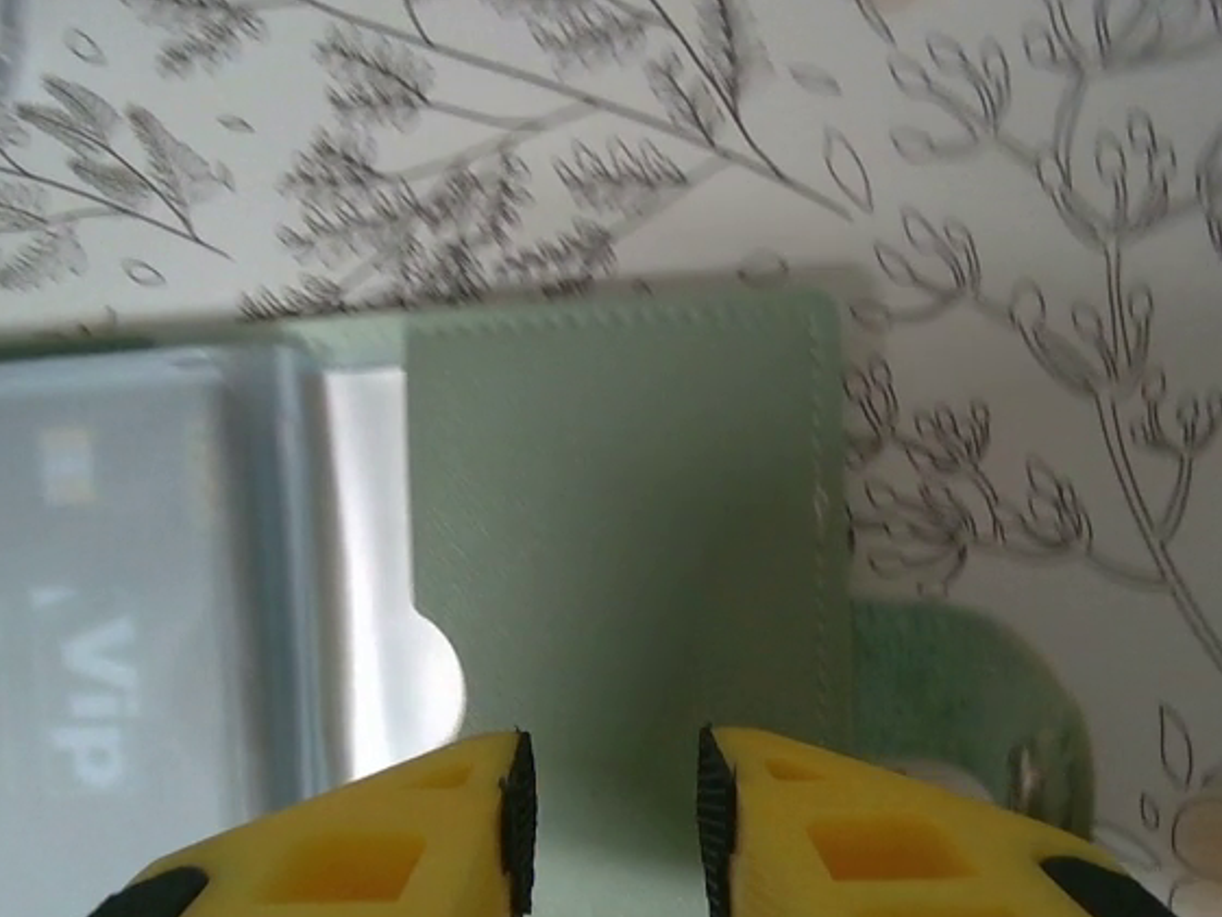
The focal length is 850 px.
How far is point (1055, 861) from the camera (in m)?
0.06
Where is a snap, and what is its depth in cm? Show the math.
Position in the image: (972, 706)
Endpoints: (854, 661), (1090, 746)
Size in the image = √((1090 − 854)² + (746 − 661)²) = 251 px
Real size ≈ 3.2 cm
Distance = focal length × real size ÷ size in the image = 850 × 3.2 ÷ 251 = 10.8 cm
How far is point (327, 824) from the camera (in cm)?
7.1
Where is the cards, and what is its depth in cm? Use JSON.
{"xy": [103, 641], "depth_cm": 12.5}
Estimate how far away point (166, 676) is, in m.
0.12
